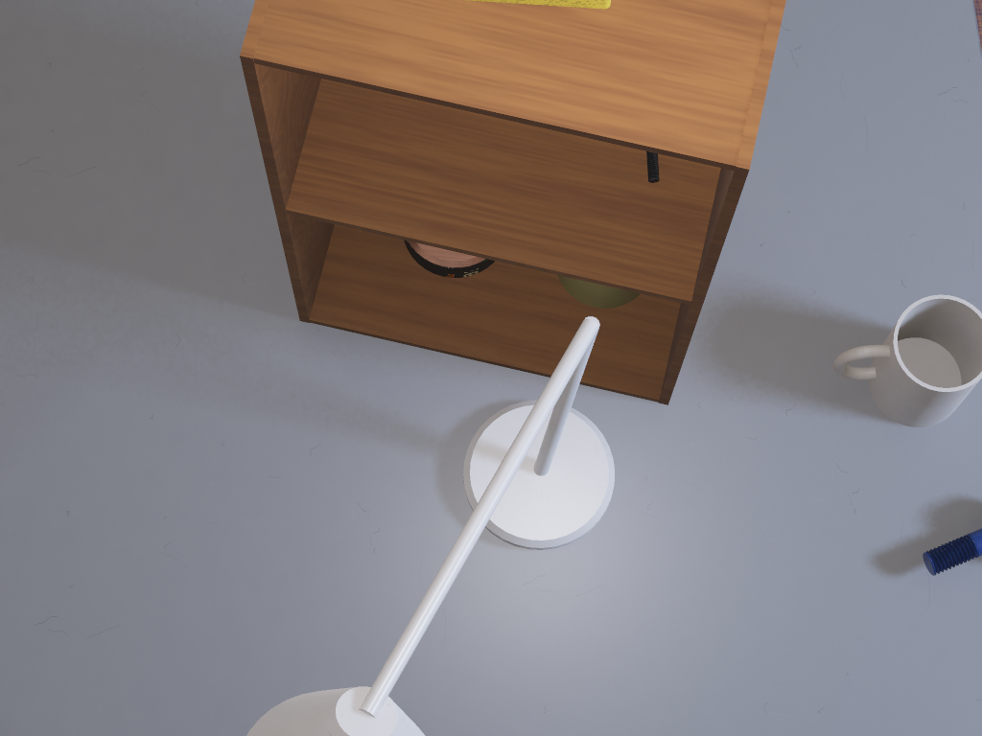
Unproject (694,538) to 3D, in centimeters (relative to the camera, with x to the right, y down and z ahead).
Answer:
(15.8, 13.2, 182.7)

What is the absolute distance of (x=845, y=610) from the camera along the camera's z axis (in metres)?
1.813

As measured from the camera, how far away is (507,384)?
1.858 meters

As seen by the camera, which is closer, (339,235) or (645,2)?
(645,2)

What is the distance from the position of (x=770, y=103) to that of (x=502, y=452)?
0.370 m

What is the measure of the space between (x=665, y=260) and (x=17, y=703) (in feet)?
1.993

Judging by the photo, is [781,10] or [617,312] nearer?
[781,10]

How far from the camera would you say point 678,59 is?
4.449 feet

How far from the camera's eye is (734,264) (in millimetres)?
1886

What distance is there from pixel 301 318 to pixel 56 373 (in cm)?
19.8

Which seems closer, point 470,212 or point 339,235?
point 470,212

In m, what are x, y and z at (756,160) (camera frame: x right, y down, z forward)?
(0.215, -0.168, 1.910)

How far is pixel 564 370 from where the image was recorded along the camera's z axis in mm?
1594

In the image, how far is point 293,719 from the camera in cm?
151.8

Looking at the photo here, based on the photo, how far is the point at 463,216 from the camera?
1.607 meters

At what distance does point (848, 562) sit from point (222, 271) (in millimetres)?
544

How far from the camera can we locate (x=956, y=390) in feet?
5.734
